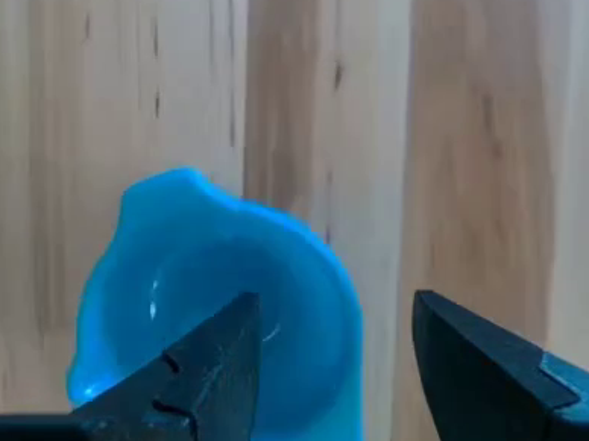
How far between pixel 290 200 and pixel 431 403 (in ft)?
0.21

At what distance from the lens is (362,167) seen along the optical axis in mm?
136

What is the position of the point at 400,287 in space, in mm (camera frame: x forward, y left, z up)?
(138, -30, -19)

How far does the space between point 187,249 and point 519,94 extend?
0.10 metres

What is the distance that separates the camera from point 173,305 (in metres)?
0.13

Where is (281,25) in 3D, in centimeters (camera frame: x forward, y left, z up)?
(13.3, 0.3, 5.3)

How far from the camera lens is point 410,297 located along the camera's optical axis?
5.44 inches

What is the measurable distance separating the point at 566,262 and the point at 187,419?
0.402 ft

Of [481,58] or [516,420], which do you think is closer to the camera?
[516,420]

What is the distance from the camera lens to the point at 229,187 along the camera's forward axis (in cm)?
13.5

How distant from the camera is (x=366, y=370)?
0.14 metres

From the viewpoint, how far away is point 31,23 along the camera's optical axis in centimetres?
13.2

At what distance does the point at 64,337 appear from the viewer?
0.14m

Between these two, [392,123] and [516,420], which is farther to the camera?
[392,123]

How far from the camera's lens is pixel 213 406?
0.06 m

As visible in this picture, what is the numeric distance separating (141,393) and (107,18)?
4.27 inches

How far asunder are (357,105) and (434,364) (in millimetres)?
73

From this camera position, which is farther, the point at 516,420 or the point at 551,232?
the point at 551,232

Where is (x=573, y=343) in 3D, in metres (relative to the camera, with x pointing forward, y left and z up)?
(0.140, -0.080, -0.035)

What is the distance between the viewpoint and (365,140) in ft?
0.44
